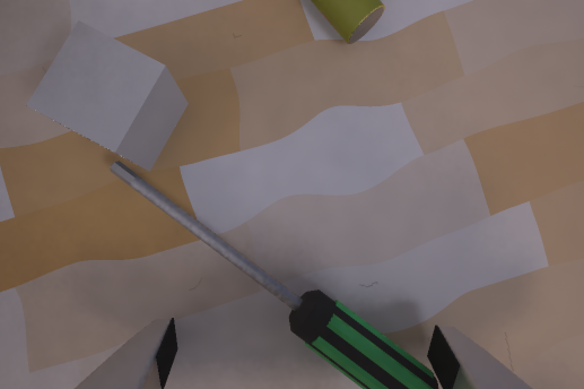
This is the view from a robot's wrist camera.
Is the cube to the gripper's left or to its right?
Left
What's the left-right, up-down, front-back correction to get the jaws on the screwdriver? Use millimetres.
5 mm to the right, then 12 mm up, then 5 mm back
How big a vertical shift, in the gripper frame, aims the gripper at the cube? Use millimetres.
82 mm up
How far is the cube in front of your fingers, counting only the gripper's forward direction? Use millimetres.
Approx. 16 mm
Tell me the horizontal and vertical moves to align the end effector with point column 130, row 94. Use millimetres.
56 mm to the left, then 83 mm up
